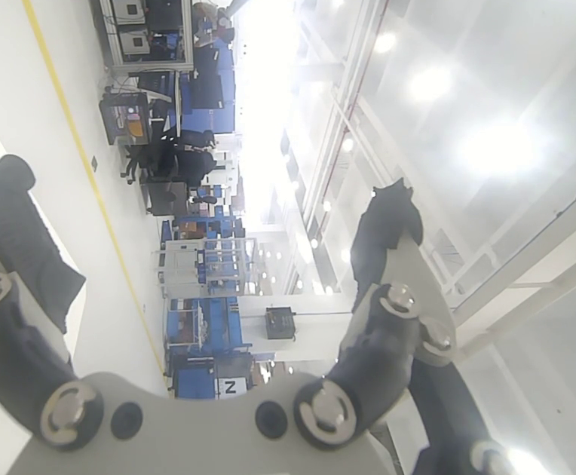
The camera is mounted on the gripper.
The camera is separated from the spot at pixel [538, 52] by 3732 millimetres.
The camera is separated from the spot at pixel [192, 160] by 4034 millimetres.
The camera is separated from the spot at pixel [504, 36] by 3928 millimetres.
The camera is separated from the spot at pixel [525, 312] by 5365 millimetres.
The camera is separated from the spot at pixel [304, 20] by 5979 millimetres.
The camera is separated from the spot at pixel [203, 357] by 6311 millimetres.
